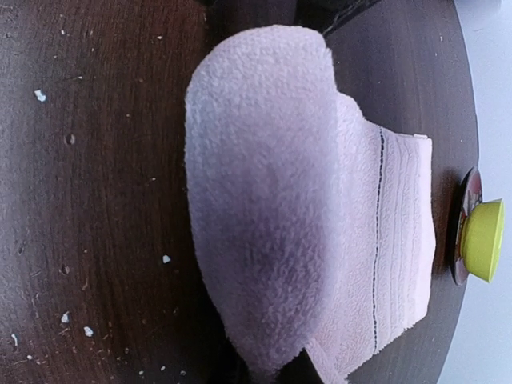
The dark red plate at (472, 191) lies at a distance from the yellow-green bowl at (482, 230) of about 5.8 cm.
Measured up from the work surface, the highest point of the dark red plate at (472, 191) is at 1.9 cm.
